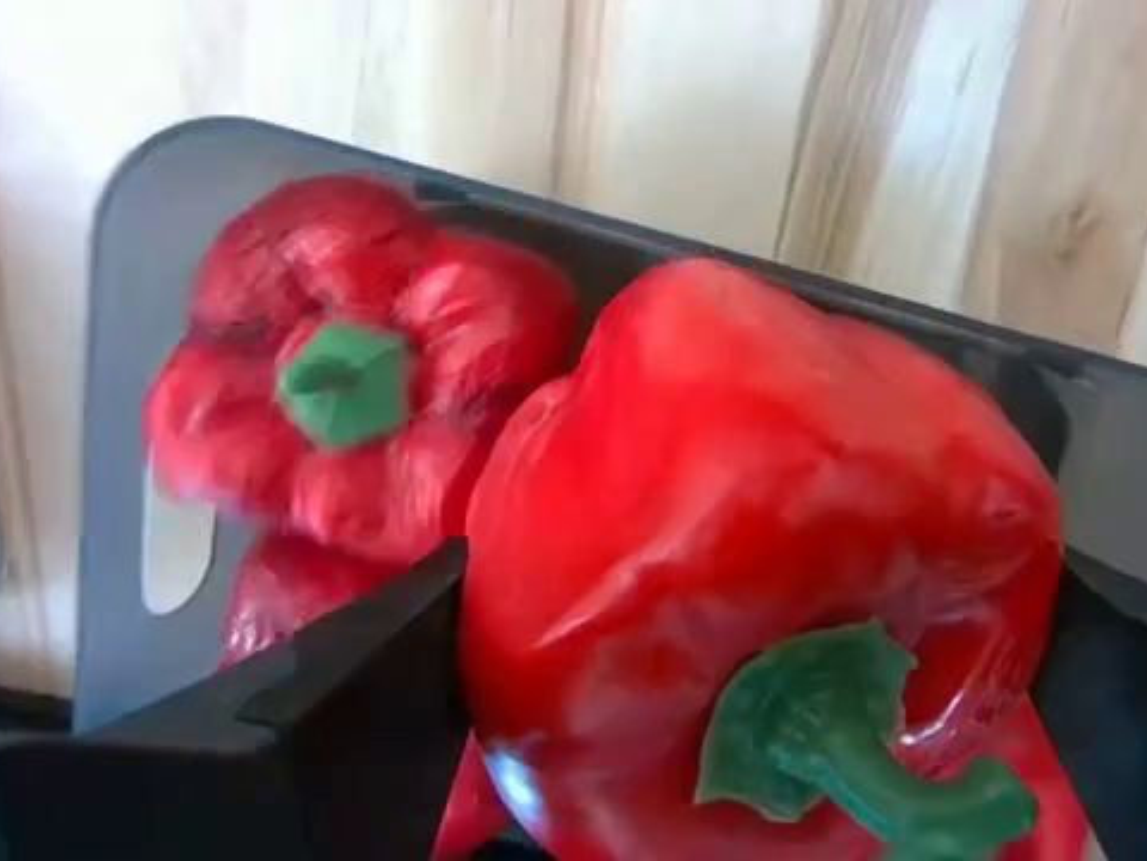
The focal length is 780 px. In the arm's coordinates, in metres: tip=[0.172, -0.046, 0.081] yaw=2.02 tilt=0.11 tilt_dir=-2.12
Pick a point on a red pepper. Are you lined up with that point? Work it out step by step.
Red pepper: pixel (775, 596)
Going straight down, the gripper lands at: (754, 573)
Gap right in the image ~ 0.000 m
Gap up in the image ~ 0.012 m (as if seen from straight overhead; perspective puts the point's pixel below the landing spot)
Image right, in the arm's axes = (cos(yaw), sin(yaw)) = (cos(2.02), sin(2.02)) = (-0.434, 0.901)
Image up, in the arm's axes = (-sin(yaw), cos(yaw)) = (-0.901, -0.434)
Move = gap right * image right + gap up * image up = 0.000 * (-0.434, 0.901) + 0.012 * (-0.901, -0.434) = (-0.011, -0.005) m
Goal = tip + move = (0.172, -0.046) + (-0.011, -0.005) = (0.161, -0.051) m
Distance to move = sqrt((-0.011)**2 + (-0.005)**2) = 0.012 m
Lined up (within 0.02 m)? 0.012 < 0.02, so yes
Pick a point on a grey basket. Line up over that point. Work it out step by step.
Grey basket: pixel (223, 166)
Going straight down, the gripper lands at: (754, 573)
Gap right in the image ~ -0.131 m
Gap up in the image ~ 0.064 m
Image right, in the arm's axes = (cos(yaw), sin(yaw)) = (cos(2.02), sin(2.02)) = (-0.434, 0.901)
Image up, in the arm's axes = (-sin(yaw), cos(yaw)) = (-0.901, -0.434)
Move = gap right * image right + gap up * image up = -0.131 * (-0.434, 0.901) + 0.064 * (-0.901, -0.434) = (-0.001, -0.146) m
Goal = tip + move = (0.172, -0.046) + (-0.001, -0.146) = (0.171, -0.192) m
Distance to move = sqrt((-0.001)**2 + (-0.146)**2) = 0.146 m
Lined up before the move (within 0.02 m)? 0.146 >= 0.02, so no
